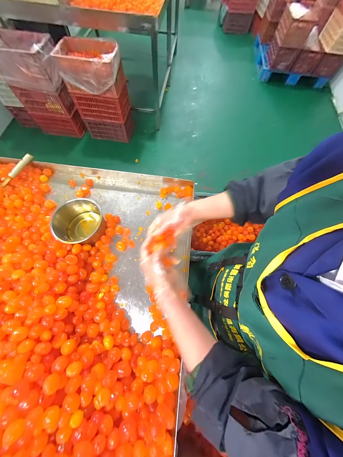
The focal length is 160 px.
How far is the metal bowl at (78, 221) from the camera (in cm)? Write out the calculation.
Opposite edges: (50, 224), (105, 224)
Physical size ≈ 18.5 cm
Apparent size = 105 - 50 = 55 px
Depth = focal length × physical size / apparent size = 160 × 18.5 / 55 = 53.8 cm
